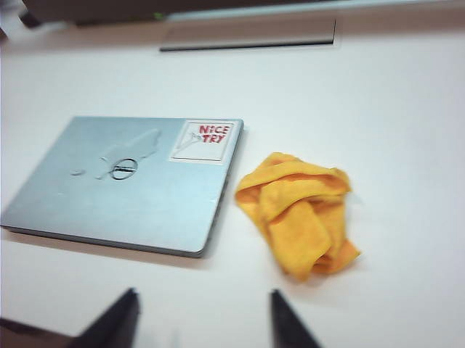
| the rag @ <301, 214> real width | 0.12 m. |
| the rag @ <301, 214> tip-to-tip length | 0.18 m. |
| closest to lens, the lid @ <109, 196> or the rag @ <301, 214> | The rag. |
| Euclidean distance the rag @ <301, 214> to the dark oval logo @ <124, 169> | 0.27 m. |
